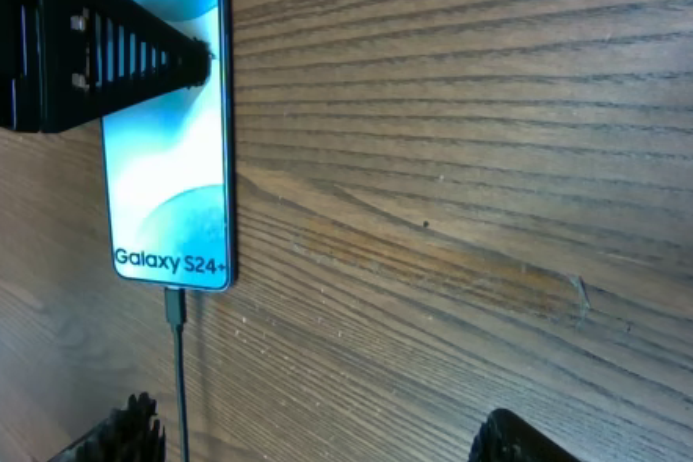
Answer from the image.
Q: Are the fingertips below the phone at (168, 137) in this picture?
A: yes
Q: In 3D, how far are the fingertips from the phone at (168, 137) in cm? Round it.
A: 21
